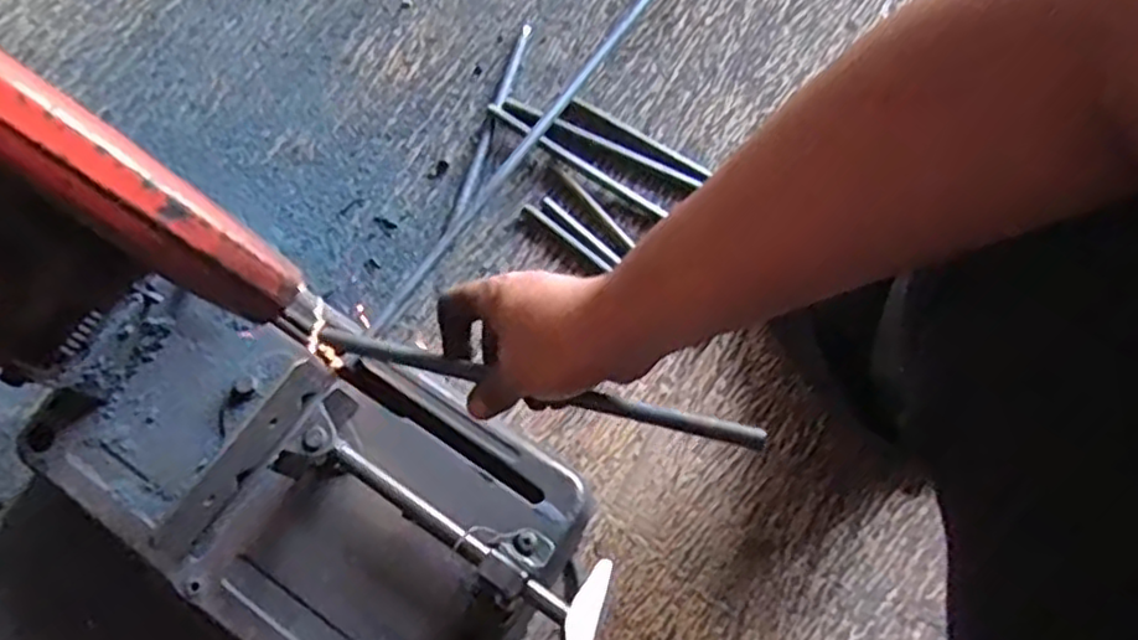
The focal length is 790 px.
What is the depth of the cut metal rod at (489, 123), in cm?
81.9
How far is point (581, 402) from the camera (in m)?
0.445
